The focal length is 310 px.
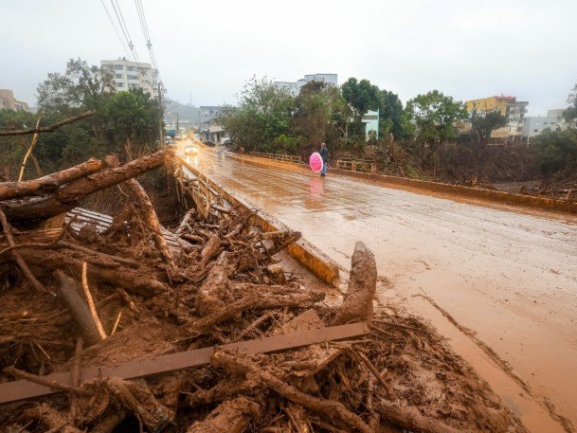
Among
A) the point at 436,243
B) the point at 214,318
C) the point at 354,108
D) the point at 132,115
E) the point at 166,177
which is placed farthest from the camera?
the point at 354,108

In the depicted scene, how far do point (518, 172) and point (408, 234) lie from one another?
43.4 m

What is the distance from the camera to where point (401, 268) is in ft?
17.5

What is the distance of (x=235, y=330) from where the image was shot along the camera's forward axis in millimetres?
2797

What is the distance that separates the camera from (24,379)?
87.4 inches

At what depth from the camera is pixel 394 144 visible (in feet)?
96.4

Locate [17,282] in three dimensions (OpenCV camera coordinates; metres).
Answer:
(-2.63, 0.64, 3.14)

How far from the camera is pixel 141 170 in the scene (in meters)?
3.76

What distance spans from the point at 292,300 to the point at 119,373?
1591 millimetres

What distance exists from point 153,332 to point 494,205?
1077 cm

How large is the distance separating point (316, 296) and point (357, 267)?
1.78 feet

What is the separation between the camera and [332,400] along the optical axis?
224 cm

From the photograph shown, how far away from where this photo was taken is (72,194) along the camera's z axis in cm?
362

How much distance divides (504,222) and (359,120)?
30526 mm

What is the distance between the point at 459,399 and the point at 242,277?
2.76 m

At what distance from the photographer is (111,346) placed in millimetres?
2627

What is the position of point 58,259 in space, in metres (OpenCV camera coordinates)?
(-2.25, 0.42, 3.15)

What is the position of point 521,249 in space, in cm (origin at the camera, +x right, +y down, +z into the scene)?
(453, 64, 597)

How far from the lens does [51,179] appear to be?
11.6 ft

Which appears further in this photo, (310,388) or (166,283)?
(166,283)

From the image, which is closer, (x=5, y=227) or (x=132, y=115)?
(x=5, y=227)

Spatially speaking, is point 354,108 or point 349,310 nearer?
point 349,310

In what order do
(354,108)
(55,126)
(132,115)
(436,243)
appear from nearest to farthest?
(55,126)
(436,243)
(132,115)
(354,108)
